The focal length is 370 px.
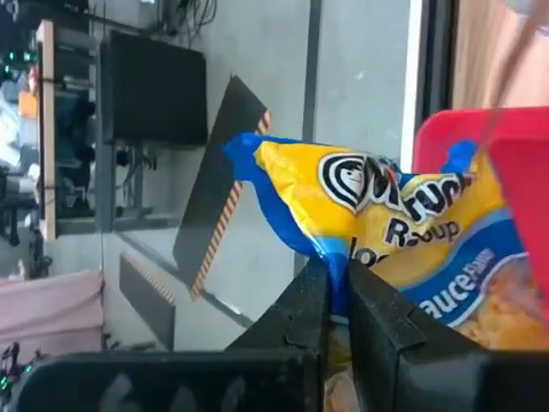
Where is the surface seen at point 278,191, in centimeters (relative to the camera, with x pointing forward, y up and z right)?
(10.3, 0.4, 0.1)

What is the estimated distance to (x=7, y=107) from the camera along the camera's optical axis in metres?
2.78

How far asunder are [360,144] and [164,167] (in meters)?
2.07

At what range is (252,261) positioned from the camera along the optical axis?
2123 mm

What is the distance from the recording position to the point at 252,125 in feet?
6.77

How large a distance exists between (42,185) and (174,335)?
1.55m

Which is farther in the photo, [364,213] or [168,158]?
[168,158]

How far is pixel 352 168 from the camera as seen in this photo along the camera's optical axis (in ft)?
0.35

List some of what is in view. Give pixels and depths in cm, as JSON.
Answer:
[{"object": "blue-edged noodle packet", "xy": [412, 247], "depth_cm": 11.2}]

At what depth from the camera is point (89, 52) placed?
8.306ft

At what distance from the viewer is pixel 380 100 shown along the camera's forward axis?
136.4 cm

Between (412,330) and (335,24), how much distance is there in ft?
5.54

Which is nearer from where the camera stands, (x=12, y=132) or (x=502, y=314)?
(x=502, y=314)

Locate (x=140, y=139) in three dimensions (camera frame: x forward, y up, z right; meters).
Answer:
(2.222, 0.390, -0.780)

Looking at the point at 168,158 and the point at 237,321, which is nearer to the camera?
the point at 237,321

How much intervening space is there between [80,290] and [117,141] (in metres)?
3.18

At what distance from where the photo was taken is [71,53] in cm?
251.4

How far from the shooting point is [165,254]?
10.334 ft
